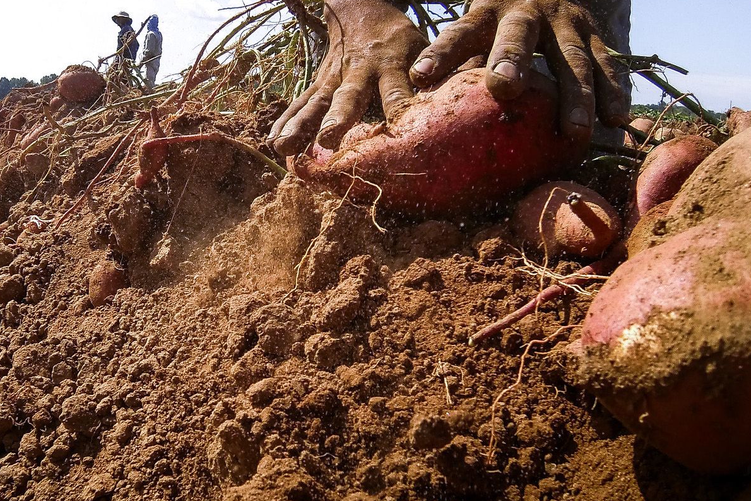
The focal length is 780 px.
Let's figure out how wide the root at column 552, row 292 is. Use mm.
6 mm

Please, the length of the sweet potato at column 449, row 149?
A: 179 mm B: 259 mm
A: 179 mm

